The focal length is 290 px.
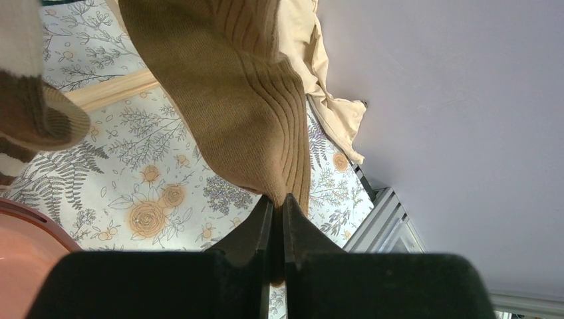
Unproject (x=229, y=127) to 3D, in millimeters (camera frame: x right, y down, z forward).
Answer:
(-27, -18, 145)

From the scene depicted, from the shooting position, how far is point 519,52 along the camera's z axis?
404 millimetres

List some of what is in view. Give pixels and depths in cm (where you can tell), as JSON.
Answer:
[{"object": "beige garment", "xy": [319, 73], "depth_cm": 56.1}, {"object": "brown-and-white striped sock", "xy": [33, 117]}, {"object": "olive-brown sock", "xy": [233, 100], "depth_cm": 14.8}]

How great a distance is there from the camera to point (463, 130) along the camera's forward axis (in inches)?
19.68

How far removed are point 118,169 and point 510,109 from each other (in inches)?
22.39

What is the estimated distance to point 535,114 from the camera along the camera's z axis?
426 millimetres

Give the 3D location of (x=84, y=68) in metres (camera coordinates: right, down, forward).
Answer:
(-0.241, -0.114, 0.342)

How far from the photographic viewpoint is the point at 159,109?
15.11 inches

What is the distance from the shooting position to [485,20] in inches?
16.12

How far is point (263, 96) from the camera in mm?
150

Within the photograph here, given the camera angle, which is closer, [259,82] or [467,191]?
[259,82]

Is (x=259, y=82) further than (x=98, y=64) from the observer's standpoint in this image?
No

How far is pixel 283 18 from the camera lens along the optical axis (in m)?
0.451

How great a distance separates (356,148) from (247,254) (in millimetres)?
614

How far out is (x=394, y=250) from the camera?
0.603m

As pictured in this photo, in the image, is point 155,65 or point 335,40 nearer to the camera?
point 155,65

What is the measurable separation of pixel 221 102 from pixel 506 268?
688 mm

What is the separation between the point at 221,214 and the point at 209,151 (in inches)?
10.64
